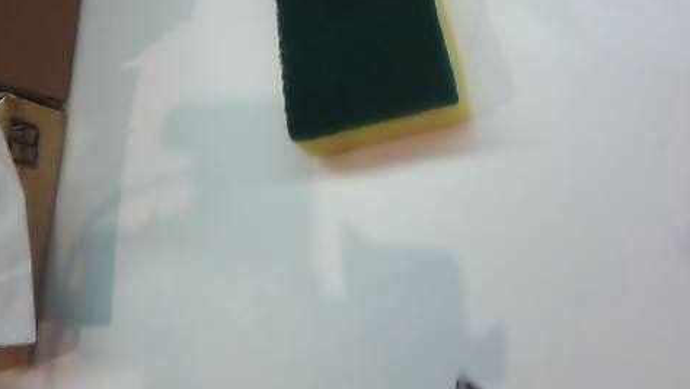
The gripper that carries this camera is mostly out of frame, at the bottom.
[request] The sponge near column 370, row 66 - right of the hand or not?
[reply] yes
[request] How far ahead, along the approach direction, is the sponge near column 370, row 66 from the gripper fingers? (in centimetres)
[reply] Approx. 17.8 cm.
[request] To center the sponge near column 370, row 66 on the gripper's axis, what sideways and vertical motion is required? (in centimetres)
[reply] Right: 5.1 cm, down: 3.5 cm.
